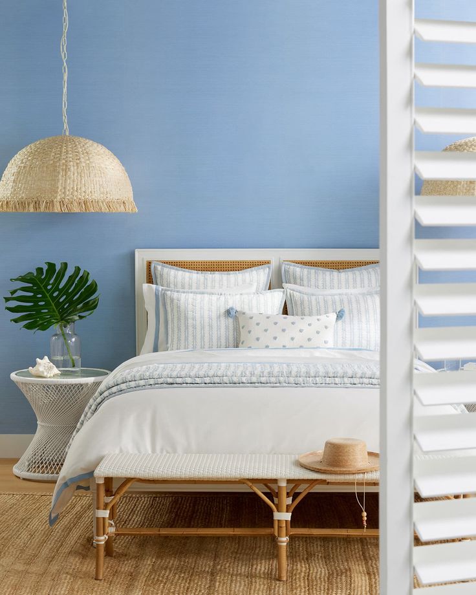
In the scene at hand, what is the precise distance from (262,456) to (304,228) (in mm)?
2135

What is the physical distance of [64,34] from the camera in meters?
4.30

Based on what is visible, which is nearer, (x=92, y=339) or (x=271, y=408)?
(x=271, y=408)

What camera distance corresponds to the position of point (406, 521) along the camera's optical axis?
641 mm

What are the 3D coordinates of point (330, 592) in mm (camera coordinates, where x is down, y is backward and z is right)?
(1016, -2357, 320)

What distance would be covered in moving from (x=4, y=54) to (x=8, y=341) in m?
1.83

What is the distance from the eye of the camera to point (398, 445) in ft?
2.11

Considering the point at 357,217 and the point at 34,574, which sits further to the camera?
the point at 357,217

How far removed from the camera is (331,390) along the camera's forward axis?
2.75 meters

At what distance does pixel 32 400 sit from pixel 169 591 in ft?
5.71

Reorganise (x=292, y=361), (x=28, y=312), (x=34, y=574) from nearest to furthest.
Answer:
(x=34, y=574) → (x=292, y=361) → (x=28, y=312)

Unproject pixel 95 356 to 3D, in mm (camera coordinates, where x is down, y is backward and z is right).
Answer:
(380, -4438, -926)

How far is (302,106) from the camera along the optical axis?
4359mm

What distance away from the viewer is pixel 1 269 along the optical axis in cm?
439

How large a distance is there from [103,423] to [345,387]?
38.6 inches

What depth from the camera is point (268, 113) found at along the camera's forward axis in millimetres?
4363

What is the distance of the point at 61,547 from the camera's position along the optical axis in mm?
2770

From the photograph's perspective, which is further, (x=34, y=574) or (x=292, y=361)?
(x=292, y=361)

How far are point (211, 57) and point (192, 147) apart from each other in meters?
0.58

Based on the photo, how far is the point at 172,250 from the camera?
4.36 metres

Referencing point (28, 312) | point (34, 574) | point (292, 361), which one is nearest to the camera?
point (34, 574)

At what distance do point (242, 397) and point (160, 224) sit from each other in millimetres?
1957

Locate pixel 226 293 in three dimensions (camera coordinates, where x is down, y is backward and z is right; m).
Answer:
(-0.03, -4.07, -0.07)
